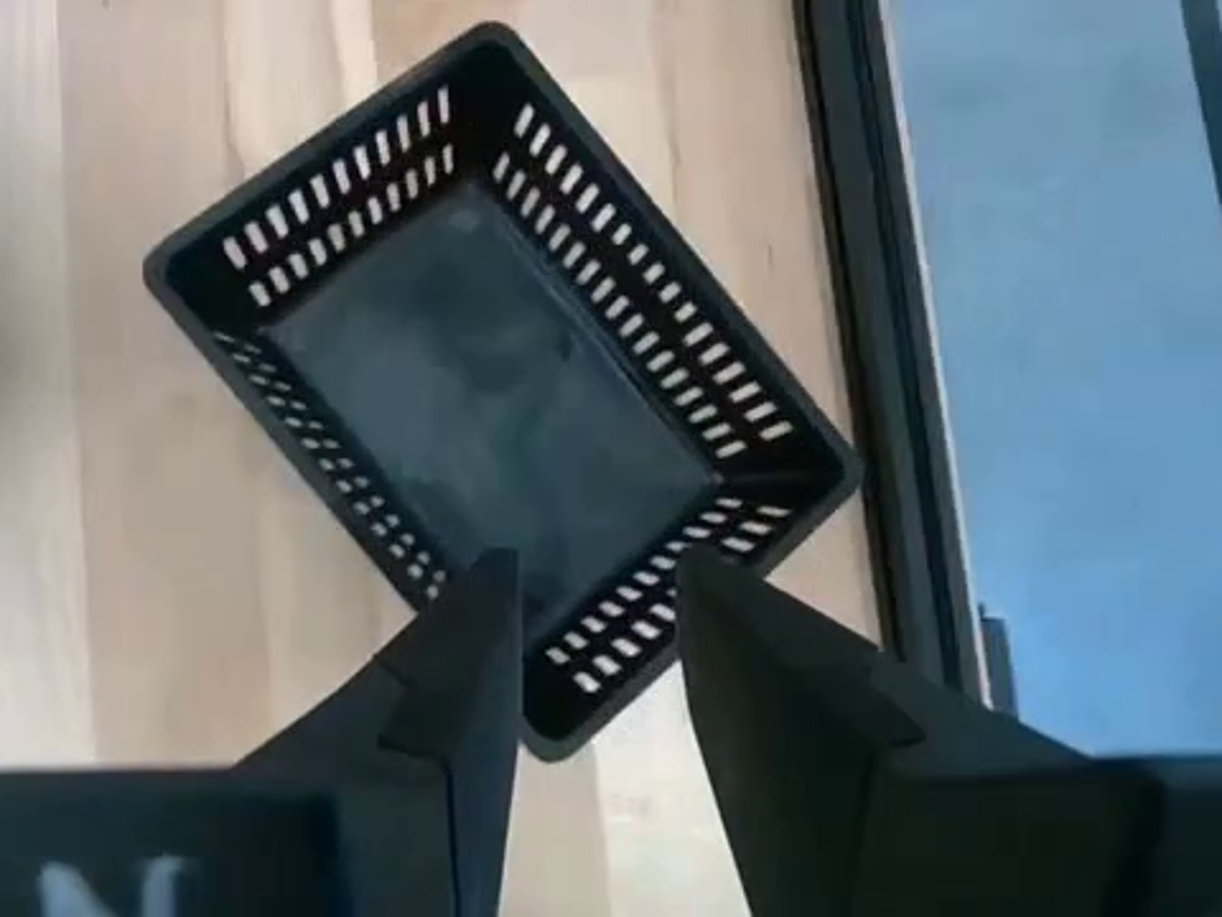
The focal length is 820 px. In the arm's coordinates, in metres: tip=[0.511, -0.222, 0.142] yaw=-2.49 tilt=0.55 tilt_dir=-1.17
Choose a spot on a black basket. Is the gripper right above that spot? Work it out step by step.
Black basket: pixel (459, 317)
Spot straight below the gripper: (492, 602)
Gap right in the picture ≈ -0.011 m
Gap up in the picture ≈ 0.088 m
Picture right, in the arm's axes = (cos(yaw), sin(yaw)) = (cos(-2.49), sin(-2.49)) = (-0.795, -0.606)
Picture up, in the arm's axes = (-sin(yaw), cos(yaw)) = (0.606, -0.795)
Move = gap right × picture right + gap up × picture up = -0.011 × (-0.795, -0.606) + 0.088 × (0.606, -0.795) = (0.062, -0.063) m
Target = tip + move = (0.511, -0.222) + (0.062, -0.063) = (0.573, -0.285) m
Length of the move = √(0.062² + (-0.063)²) = 0.088 m
Lined up (within 0.02 m)? 0.088 ≥ 0.02, so no
